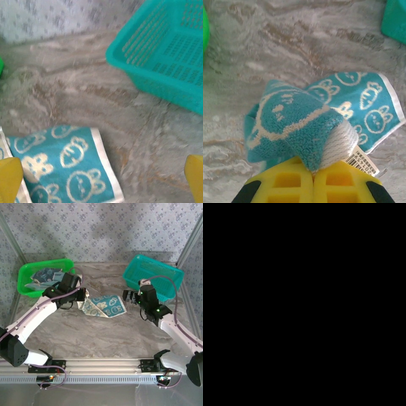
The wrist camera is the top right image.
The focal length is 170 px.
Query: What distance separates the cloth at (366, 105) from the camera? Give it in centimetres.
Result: About 31.4 centimetres from the camera.
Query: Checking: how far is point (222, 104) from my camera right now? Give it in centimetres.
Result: Depth: 28.9 centimetres.
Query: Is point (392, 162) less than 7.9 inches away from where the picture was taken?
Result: No
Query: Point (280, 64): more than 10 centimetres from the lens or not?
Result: Yes
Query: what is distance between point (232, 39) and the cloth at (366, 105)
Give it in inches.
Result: Somewhere around 11.1 inches.
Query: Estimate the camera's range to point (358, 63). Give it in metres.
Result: Its depth is about 0.361 metres.
